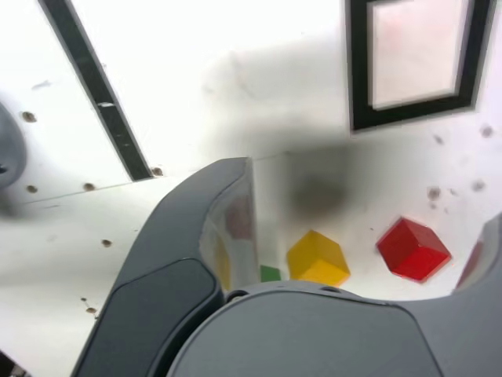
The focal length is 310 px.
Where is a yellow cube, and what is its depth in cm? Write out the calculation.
Location: (318, 257)
Edges: (288, 252), (346, 262)
Size in pixels = √((346 - 288)² + (262 - 252)²) = 59 px
True size ≈ 5.7 cm
Distance = focal length · true size / size in pixels = 310 · 5.7 / 59 = 29.9 cm
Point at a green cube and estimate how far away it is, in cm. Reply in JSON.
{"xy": [271, 272], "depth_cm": 32.3}
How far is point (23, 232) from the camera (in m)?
0.30
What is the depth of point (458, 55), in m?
0.22
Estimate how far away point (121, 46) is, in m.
0.21
